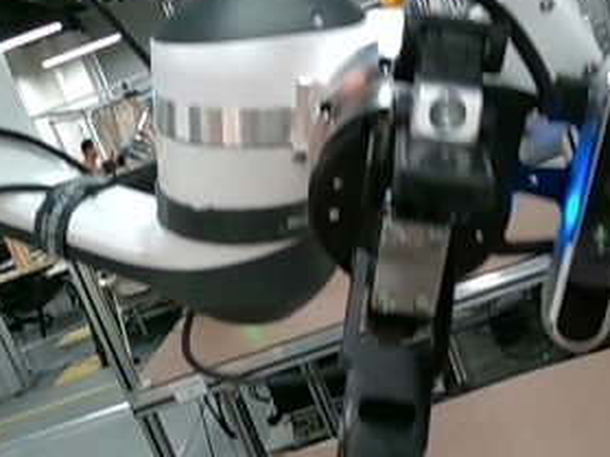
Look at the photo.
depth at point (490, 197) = 30.4 cm
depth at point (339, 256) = 34.5 cm
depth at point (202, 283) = 39.3 cm
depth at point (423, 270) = 33.5 cm
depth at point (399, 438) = 35.8 cm
